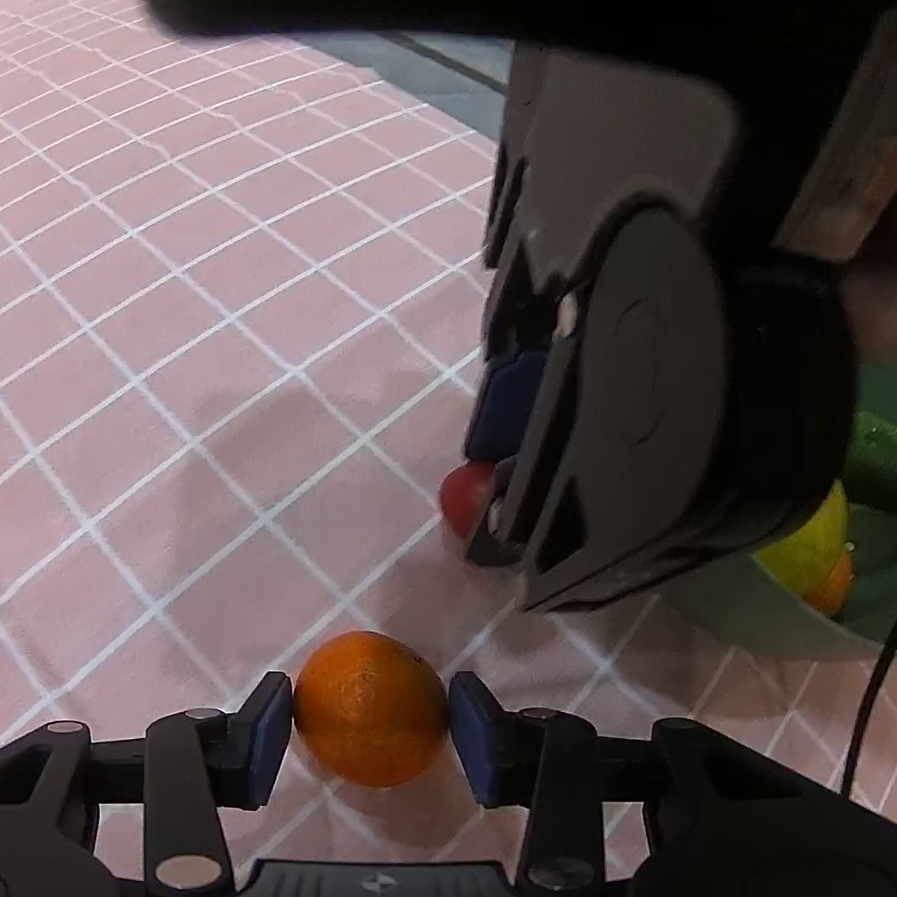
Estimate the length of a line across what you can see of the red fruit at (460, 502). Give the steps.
True size ≈ 2.4 cm
Edge pixels: (450, 532), (475, 461)
Size in pixels = √((475 - 450)² + (532 - 461)²) = 75 px
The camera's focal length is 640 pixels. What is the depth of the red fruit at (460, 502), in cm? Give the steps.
Distance from the camera = focal length · true size / size in pixels = 640 · 2.4 / 75 = 20.5 cm
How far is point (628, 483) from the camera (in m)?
0.07
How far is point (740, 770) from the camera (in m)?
0.08
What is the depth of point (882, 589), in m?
0.20
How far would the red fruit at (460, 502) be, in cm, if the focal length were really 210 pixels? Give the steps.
Distance from the camera = focal length · true size / size in pixels = 210 · 2.4 / 75 = 6.7 cm
